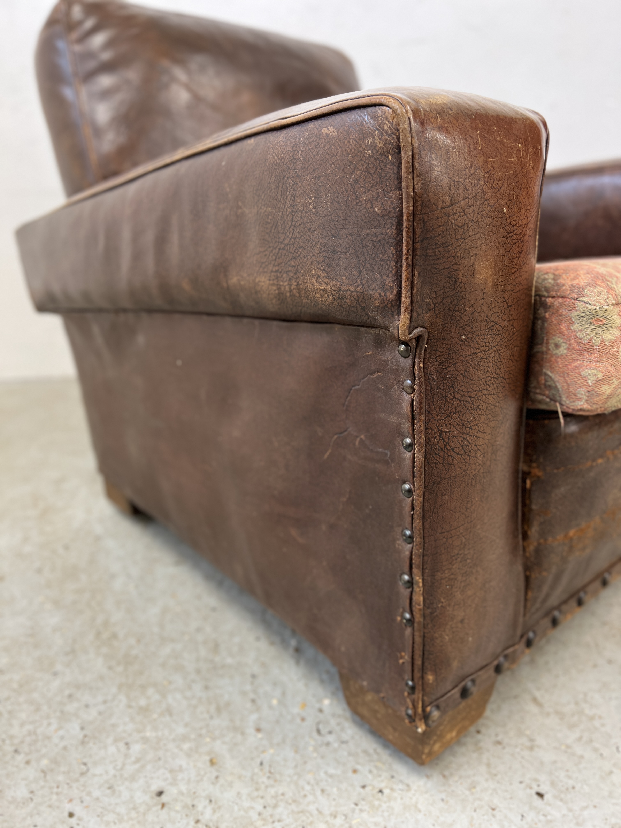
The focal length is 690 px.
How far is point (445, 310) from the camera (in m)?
0.500
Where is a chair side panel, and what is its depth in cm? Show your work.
Location: (474, 370)
Edge pixels: (457, 685), (478, 101)
Size in the image = √((478 − 457)² + (685 − 101)²) = 584 px
True size ≈ 45.1 cm
Distance = focal length × true size ÷ size in the image = 690 × 45.1 ÷ 584 = 53.3 cm
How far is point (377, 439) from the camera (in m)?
0.547
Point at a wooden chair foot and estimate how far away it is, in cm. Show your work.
Location: (407, 729)
Edge pixels: (349, 708), (470, 726)
Size in the image = √((470 − 349)² + (726 − 708)²) = 122 px
True size ≈ 11.3 cm
Distance = focal length × true size ÷ size in the image = 690 × 11.3 ÷ 122 = 63.9 cm
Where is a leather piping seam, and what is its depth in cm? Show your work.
Location: (416, 520)
Edge pixels: (416, 729), (420, 328)
Size in the image = √((420 − 416)² + (729 − 328)²) = 401 px
True size ≈ 30.8 cm
Distance = focal length × true size ÷ size in the image = 690 × 30.8 ÷ 401 = 53.0 cm
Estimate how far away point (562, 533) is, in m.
0.664
